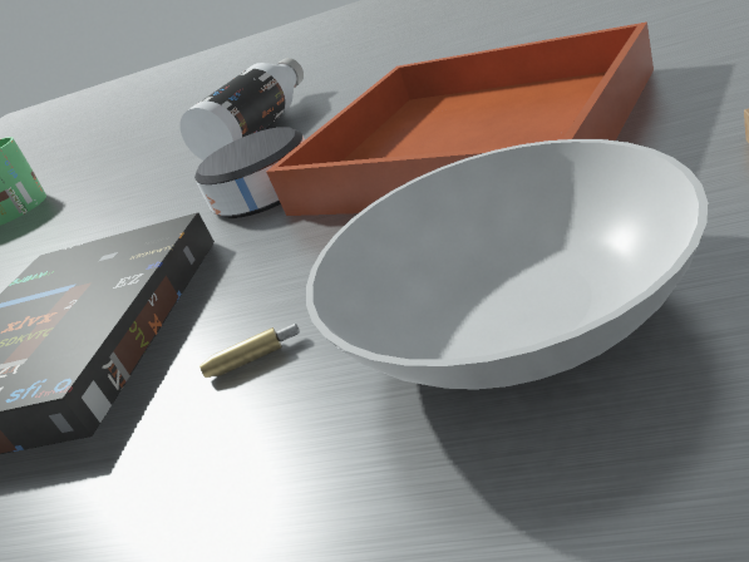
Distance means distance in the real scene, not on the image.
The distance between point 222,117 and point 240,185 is 14.7 centimetres.
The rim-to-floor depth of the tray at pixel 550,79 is 2.9 centimetres.
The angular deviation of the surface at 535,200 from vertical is 42 degrees.
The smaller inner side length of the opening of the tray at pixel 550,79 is 17.4 centimetres.
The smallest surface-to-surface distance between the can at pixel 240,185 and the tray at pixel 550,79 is 0.9 centimetres.
